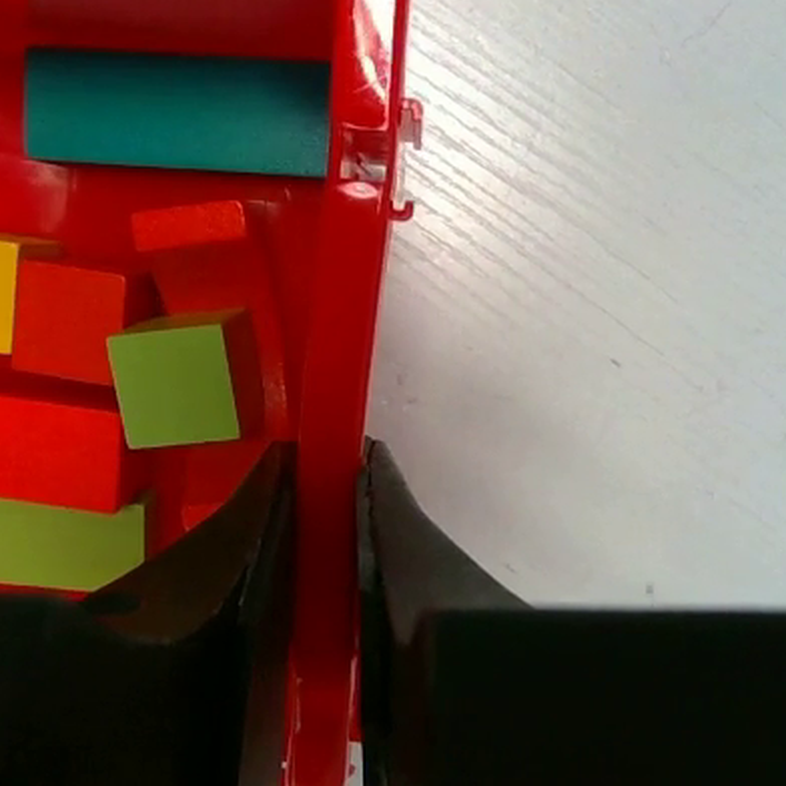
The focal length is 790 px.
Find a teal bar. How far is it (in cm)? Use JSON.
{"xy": [179, 109], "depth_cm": 16.4}
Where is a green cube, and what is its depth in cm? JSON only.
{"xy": [175, 383], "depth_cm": 16.4}
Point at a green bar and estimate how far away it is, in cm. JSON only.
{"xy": [47, 544], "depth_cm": 18.5}
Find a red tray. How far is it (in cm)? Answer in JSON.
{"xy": [347, 281], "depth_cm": 11.7}
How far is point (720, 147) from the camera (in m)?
0.20
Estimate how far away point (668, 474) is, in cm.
21.8
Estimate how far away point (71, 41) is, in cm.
15.8
